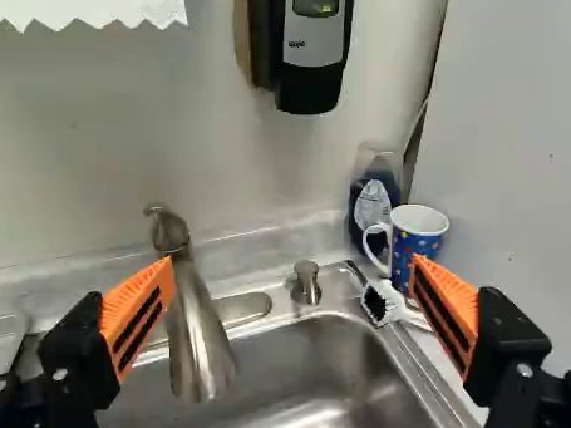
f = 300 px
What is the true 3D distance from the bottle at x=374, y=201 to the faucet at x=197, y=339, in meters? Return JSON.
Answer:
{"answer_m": 0.372}
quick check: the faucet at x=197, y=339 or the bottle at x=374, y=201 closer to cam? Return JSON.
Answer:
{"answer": "faucet"}
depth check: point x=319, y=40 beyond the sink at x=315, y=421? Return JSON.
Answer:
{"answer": false}
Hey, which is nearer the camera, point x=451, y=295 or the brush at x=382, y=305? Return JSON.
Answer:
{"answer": "point x=451, y=295"}
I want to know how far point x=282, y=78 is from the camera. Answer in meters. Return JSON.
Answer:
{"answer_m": 0.357}
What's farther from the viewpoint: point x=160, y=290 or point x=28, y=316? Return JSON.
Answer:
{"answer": "point x=28, y=316"}
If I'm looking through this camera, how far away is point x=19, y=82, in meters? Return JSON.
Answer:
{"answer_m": 0.352}
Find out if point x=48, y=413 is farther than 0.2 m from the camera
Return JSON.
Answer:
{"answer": false}
